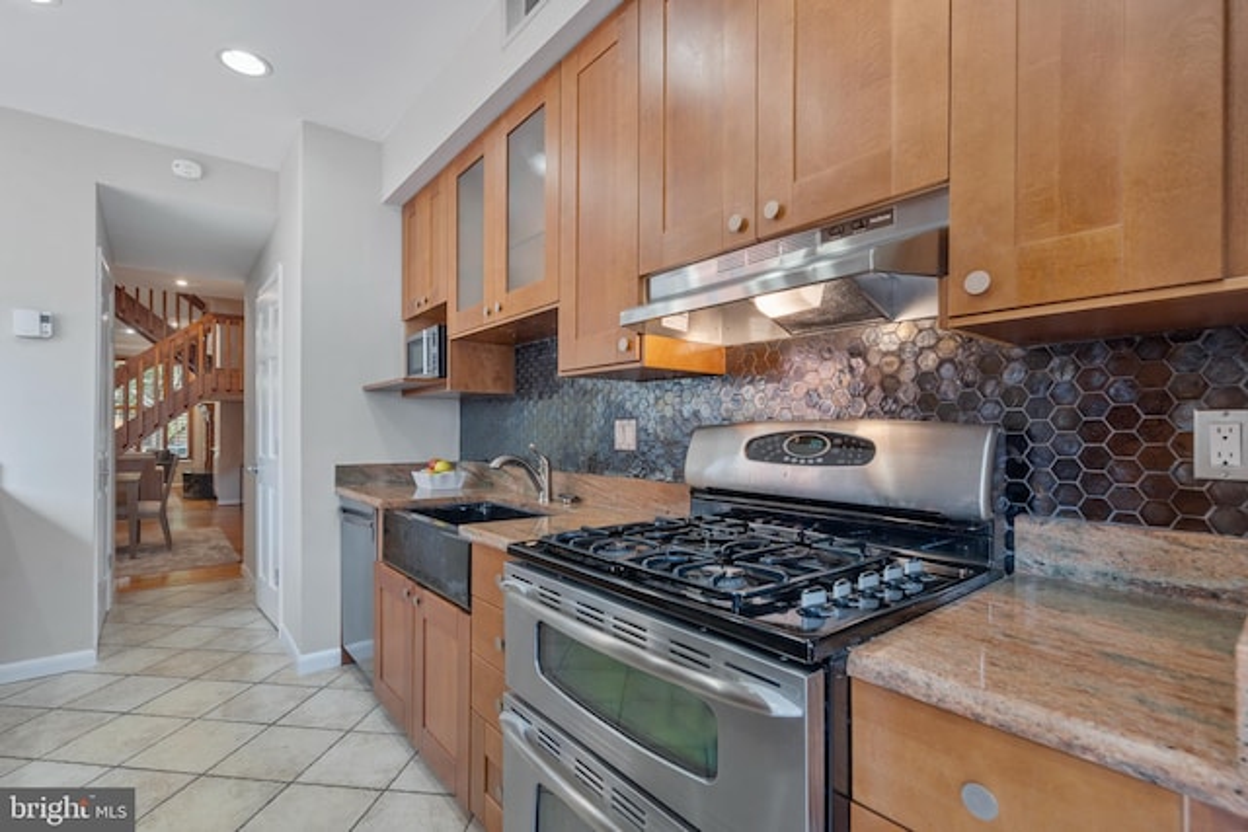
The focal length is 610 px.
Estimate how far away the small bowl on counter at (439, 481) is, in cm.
292.2
